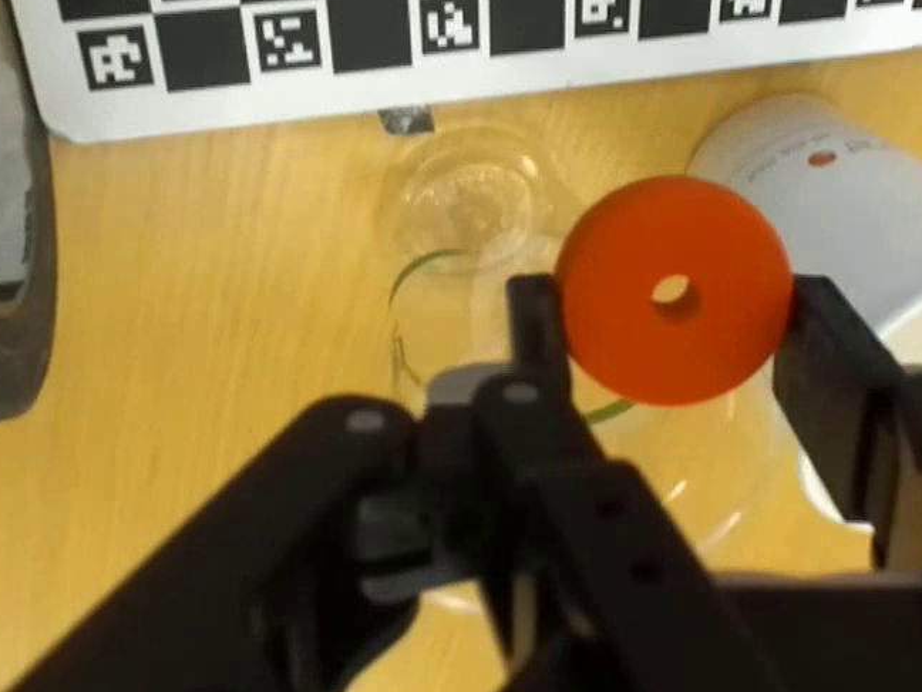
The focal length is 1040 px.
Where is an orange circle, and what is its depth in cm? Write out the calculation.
Pixel: (666, 348)
Edge pixels: (657, 178), (695, 402)
Size in pixels = √((695 − 657)² + (402 − 178)²) = 227 px
Real size ≈ 3.6 cm
Depth = focal length × real size ÷ size in pixels = 1040 × 3.6 ÷ 227 = 16.5 cm
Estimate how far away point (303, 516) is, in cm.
10.2
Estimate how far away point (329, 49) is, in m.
0.252
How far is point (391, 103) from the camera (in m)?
0.262
